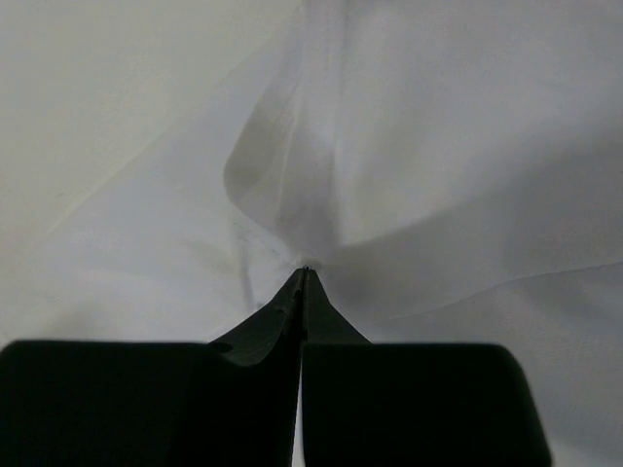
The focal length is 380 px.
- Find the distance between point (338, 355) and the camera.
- Around 3.4 cm
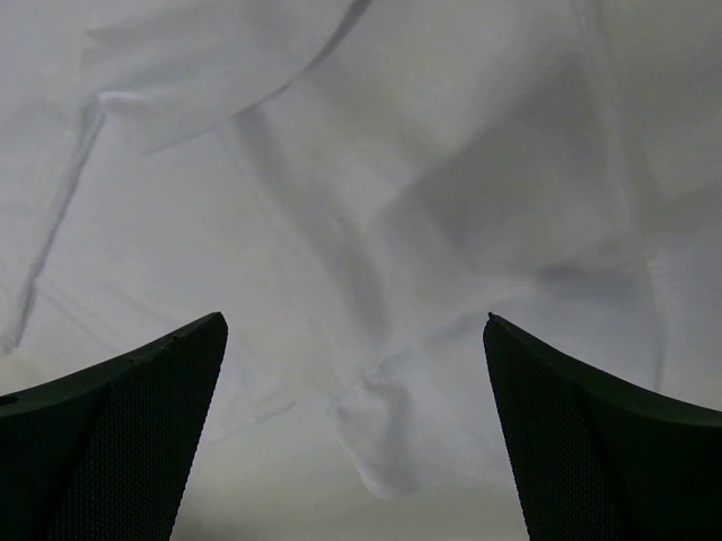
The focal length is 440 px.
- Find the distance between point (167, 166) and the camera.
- Around 24.0 cm
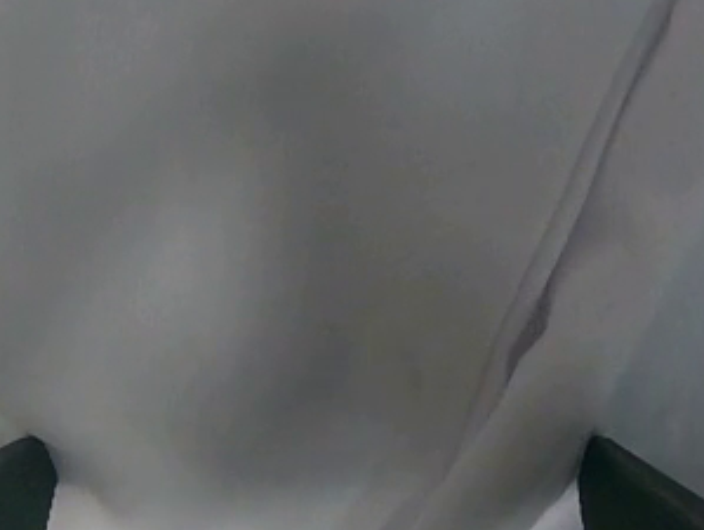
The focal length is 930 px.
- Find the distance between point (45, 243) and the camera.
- Around 12.6 cm
